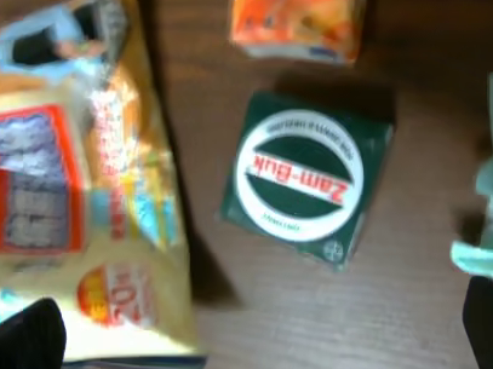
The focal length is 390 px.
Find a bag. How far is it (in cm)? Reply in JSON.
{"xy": [70, 236], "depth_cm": 19.3}
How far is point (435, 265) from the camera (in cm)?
17.2
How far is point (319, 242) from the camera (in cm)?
16.6
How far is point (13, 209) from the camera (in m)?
0.183
